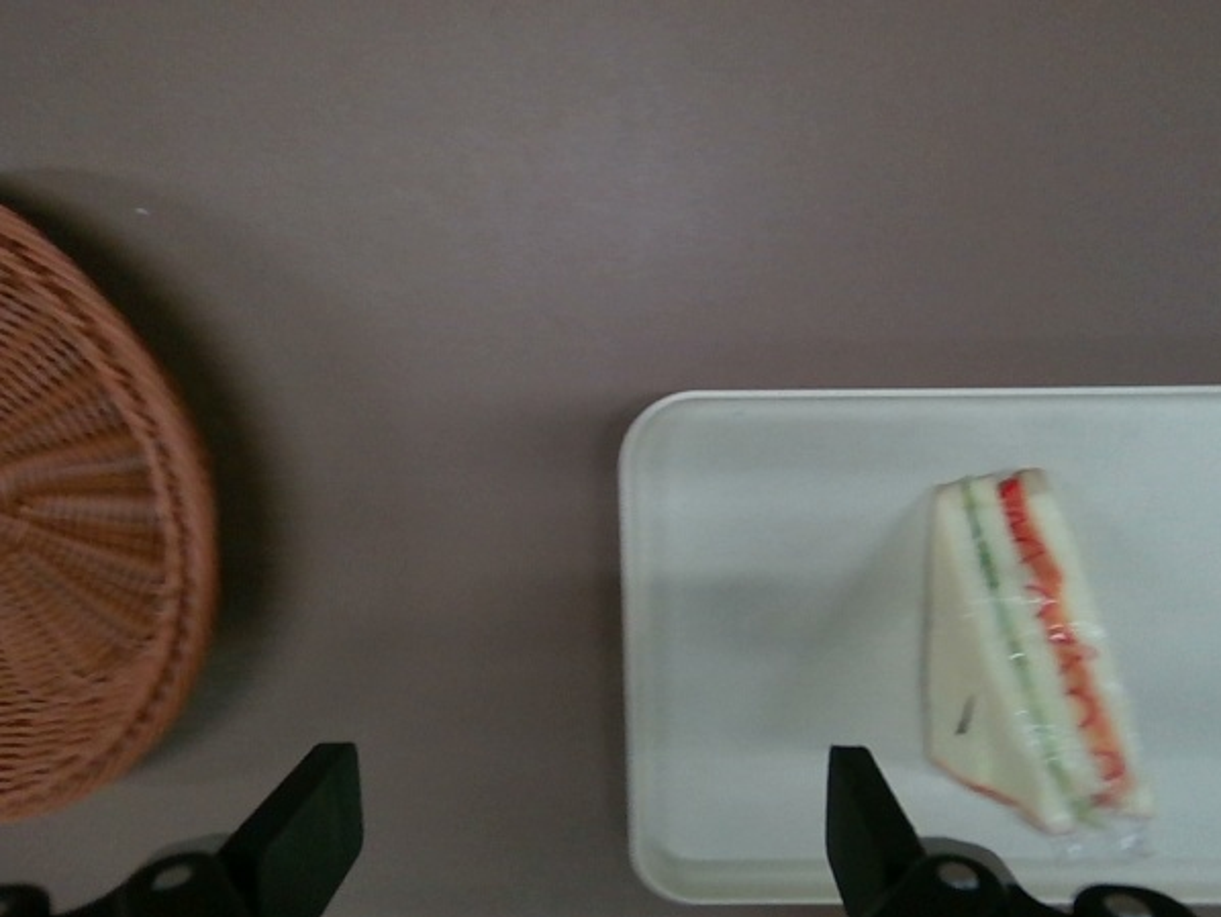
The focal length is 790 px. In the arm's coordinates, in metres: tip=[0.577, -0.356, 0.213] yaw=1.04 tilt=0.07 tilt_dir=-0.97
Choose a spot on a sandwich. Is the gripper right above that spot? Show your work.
Sandwich: pixel (1026, 644)
Going straight down, the gripper lands at: (643, 511)
Error right in the image ≈ 0.152 m
Error up in the image ≈ -0.040 m
Image right, in the arm's axes = (cos(yaw), sin(yaw)) = (cos(1.04), sin(1.04)) = (0.506, 0.862)
Image up, in the arm's axes = (-sin(yaw), cos(yaw)) = (-0.862, 0.506)
Move = error right · image right + error up · image up = 0.152 · (0.506, 0.862) + (-0.040) · (-0.862, 0.506) = (0.111, 0.111) m
New position = tip + move = (0.577, -0.356) + (0.111, 0.111) = (0.688, -0.245) m
Length of the move = √(0.111² + 0.111²) = 0.157 m
Lined up (within 0.02 m)? 0.157 ≥ 0.02, so no
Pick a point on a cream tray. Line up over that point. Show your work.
Cream tray: pixel (776, 613)
Going straight down, the gripper lands at: (643, 511)
Error right in the image ≈ 0.063 m
Error up in the image ≈ -0.051 m
Image right, in the arm's axes = (cos(yaw), sin(yaw)) = (cos(1.04), sin(1.04)) = (0.506, 0.862)
Image up, in the arm's axes = (-sin(yaw), cos(yaw)) = (-0.862, 0.506)
Move = error right · image right + error up · image up = 0.063 · (0.506, 0.862) + (-0.051) · (-0.862, 0.506) = (0.076, 0.029) m
New position = tip + move = (0.577, -0.356) + (0.076, 0.029) = (0.653, -0.327) m
Length of the move = √(0.076² + 0.029²) = 0.081 m
Lined up already (within 0.02 m)? 0.081 ≥ 0.02, so no
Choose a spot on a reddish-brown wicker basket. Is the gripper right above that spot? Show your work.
Reddish-brown wicker basket: pixel (92, 532)
Going straight down, the gripper lands at: (643, 511)
Error right in the image ≈ -0.251 m
Error up in the image ≈ -0.005 m
Image right, in the arm's axes = (cos(yaw), sin(yaw)) = (cos(1.04), sin(1.04)) = (0.506, 0.862)
Image up, in the arm's axes = (-sin(yaw), cos(yaw)) = (-0.862, 0.506)
Move = error right · image right + error up · image up = -0.251 · (0.506, 0.862) + (-0.005) · (-0.862, 0.506) = (-0.123, -0.219) m
New position = tip + move = (0.577, -0.356) + (-0.123, -0.219) = (0.454, -0.575) m
Length of the move = √((-0.123)² + (-0.219)²) = 0.251 m
Lined up (within 0.02 m)? 0.251 ≥ 0.02, so no
